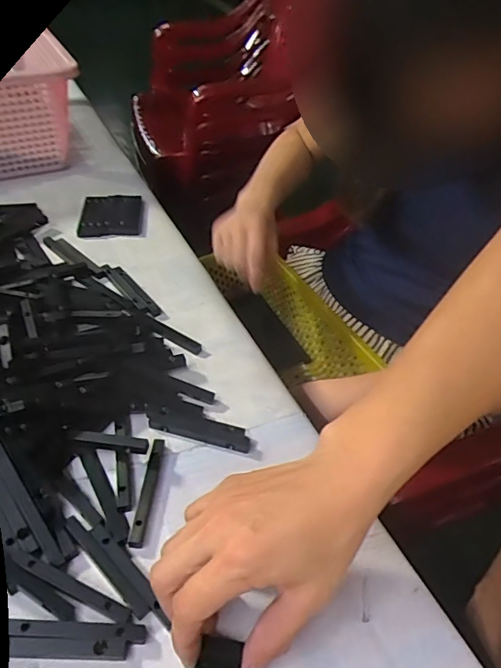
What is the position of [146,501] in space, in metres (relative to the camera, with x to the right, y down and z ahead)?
(-0.068, 0.110, 0.339)

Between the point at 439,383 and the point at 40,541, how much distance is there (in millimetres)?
245

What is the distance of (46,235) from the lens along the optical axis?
1.753ft

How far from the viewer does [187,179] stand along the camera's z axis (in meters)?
1.080

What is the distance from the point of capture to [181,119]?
1063mm

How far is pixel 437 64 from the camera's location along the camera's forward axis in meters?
0.466

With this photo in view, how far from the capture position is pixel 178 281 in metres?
0.510

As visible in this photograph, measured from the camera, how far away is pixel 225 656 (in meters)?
0.273

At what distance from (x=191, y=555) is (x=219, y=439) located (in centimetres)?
11.8

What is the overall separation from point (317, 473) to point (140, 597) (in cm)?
12.6

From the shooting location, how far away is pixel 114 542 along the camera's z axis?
31.3 centimetres

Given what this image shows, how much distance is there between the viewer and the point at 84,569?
0.307m

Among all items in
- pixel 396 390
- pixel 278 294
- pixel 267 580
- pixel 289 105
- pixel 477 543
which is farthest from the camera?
pixel 289 105

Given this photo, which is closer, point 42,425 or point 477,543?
point 42,425

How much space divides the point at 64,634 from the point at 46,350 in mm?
196

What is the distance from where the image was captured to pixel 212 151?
41.48 inches

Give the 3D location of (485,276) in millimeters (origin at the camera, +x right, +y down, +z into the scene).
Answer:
(124, -30, 273)

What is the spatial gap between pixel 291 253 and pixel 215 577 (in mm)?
614

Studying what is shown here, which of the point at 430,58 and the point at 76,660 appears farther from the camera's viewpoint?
the point at 430,58

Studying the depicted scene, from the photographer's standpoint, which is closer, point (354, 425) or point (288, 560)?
point (288, 560)

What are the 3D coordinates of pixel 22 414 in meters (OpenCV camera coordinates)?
(-0.153, 0.054, 0.347)

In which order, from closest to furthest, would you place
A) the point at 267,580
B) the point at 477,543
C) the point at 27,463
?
the point at 267,580
the point at 27,463
the point at 477,543

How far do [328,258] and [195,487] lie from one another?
0.468 metres
